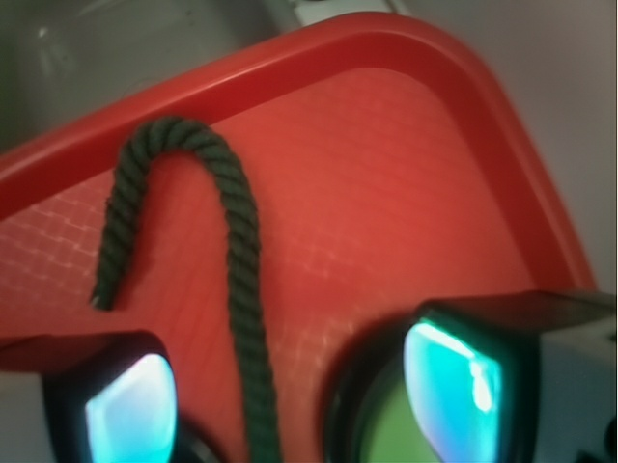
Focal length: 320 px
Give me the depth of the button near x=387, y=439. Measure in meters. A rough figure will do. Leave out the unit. 0.09
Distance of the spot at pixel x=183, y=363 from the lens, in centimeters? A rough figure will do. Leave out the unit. 12
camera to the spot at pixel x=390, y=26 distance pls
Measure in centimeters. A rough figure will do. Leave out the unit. 13
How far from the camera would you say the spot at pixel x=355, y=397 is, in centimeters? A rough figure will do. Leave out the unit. 11
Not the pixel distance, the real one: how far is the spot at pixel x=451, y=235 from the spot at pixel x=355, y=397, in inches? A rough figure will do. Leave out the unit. 3
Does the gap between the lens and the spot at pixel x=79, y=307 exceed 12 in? No
